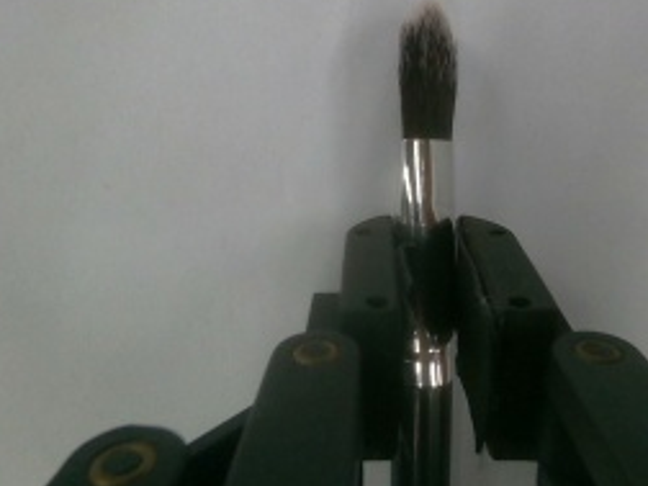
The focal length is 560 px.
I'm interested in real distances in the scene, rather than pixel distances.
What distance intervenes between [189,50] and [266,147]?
2.4 cm

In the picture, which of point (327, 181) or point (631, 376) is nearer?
point (631, 376)

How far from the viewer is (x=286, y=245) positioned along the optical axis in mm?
114

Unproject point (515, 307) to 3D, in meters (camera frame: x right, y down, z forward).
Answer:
(0.025, 0.008, 0.072)

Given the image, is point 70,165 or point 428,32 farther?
point 70,165

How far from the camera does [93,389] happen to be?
4.68 inches

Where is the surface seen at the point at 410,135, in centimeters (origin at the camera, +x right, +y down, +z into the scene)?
(1.3, -1.7, 8.4)

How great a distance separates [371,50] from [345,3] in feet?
0.03

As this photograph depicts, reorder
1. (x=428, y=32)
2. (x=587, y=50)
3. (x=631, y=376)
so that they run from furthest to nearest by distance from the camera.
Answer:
(x=587, y=50) → (x=428, y=32) → (x=631, y=376)

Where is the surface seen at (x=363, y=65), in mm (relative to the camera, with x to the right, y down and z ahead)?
(8, -35, 109)

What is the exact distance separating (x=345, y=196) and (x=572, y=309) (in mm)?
53

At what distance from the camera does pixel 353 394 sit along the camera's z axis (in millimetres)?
61

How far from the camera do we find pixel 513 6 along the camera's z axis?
0.349 ft

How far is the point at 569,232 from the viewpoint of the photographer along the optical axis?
4.40 inches

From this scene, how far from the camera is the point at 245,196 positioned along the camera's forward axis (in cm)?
11.3

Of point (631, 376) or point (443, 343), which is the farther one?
point (443, 343)

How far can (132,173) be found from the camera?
0.11m

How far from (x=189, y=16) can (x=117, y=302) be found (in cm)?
5.8

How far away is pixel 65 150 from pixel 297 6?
0.05 metres

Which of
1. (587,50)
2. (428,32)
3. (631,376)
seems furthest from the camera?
(587,50)

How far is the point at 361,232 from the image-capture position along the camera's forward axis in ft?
0.31

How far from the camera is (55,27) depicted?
10.9 centimetres
